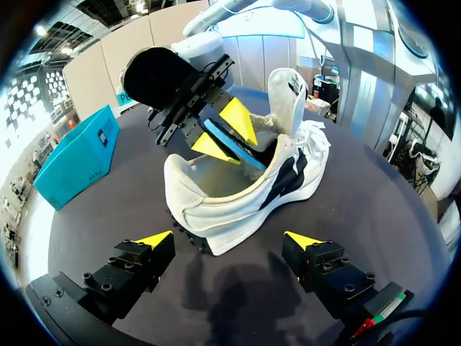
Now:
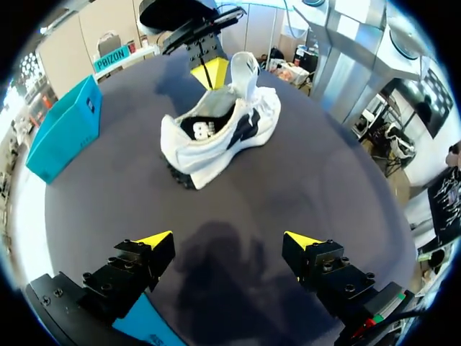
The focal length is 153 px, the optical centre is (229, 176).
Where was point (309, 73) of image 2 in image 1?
[330, 104]
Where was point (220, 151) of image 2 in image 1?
[250, 212]
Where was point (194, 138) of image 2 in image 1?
[211, 195]
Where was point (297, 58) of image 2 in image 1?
[316, 89]
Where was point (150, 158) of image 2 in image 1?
[160, 208]
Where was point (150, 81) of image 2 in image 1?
hidden
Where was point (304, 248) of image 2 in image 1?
on the gripper
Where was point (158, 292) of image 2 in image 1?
out of view
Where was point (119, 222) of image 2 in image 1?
hidden
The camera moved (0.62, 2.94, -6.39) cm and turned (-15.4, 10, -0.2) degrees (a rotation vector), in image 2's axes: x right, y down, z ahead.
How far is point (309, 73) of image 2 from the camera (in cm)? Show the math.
In image 1: (330, 104)
Lens distortion: too large to triangulate
Estimated depth: about 175.2 cm
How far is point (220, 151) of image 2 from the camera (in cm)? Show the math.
In image 1: (250, 212)
Lens distortion: small
With the camera's turn undone = (250, 212) rotated by (15.4, -10, 0.2) degrees = (223, 170)
Shift in y = 170 - 151 = 19 px
Pixels from centre = 170 - 176 = -6 px
Depth = (focal length * move down - pixels from centre * move ahead) / shift = (153 * 2.94 - (-6) * (-6.39)) / 19 = (449.82 - 38.34) / 19 = 411.48 / 19 = 21.7 cm
